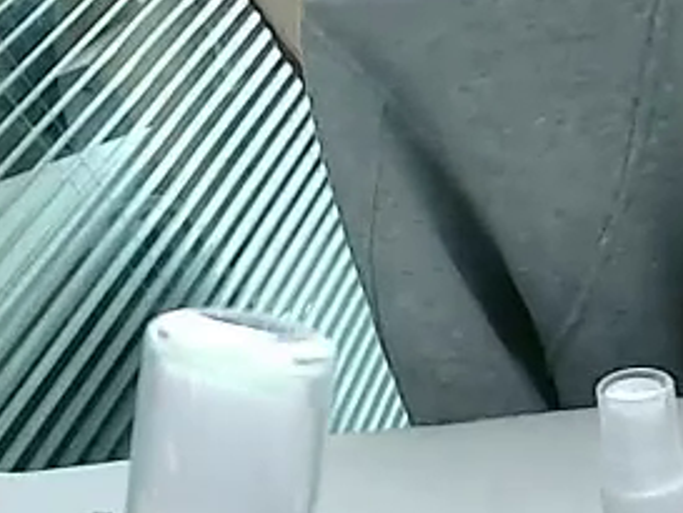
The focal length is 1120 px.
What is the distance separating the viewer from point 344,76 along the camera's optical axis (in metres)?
0.522

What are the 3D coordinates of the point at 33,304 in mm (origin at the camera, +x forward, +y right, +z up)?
(888, -247, -37)

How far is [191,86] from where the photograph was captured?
1050 mm

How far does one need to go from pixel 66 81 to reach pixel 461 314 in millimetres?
496

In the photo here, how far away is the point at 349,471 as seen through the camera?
21.26 inches

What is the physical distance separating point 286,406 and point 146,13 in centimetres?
94.3

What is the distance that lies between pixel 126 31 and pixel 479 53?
1.935ft

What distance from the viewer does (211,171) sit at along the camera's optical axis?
1052 millimetres

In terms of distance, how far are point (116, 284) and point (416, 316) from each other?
0.443 m

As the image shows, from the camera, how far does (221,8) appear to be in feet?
3.586

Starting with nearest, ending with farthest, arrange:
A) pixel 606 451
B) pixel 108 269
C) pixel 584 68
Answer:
pixel 606 451 → pixel 584 68 → pixel 108 269

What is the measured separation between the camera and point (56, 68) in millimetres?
933

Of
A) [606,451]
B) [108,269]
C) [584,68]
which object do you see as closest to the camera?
[606,451]

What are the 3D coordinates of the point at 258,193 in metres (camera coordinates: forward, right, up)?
(1.096, -0.080, 0.060)

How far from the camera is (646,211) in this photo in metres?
0.488

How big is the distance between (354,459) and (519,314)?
0.387ft

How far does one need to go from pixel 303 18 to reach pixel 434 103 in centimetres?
7.0

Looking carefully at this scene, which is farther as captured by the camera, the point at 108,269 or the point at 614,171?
the point at 108,269

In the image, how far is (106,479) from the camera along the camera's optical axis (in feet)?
2.074

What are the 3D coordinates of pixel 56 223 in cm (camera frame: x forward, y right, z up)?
(91.5, -23.4, 2.8)

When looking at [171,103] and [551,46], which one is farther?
[171,103]

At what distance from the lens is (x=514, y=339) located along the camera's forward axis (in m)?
0.593
